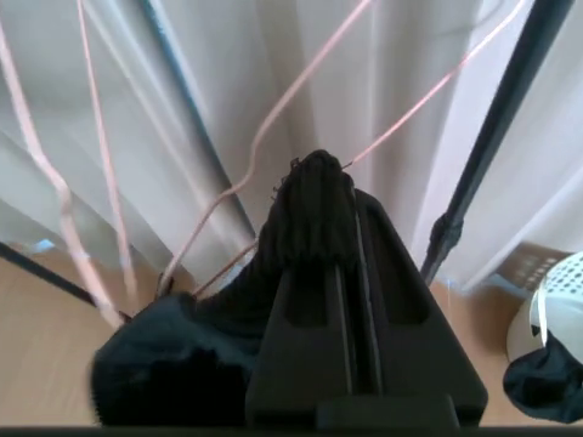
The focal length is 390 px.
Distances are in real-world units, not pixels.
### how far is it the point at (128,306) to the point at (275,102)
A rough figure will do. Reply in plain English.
Estimated: 104 cm.

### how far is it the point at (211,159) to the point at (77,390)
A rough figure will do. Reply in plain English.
Estimated: 100 cm.

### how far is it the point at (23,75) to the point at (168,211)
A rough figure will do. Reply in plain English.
Estimated: 42 cm.

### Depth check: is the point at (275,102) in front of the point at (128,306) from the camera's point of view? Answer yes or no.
yes

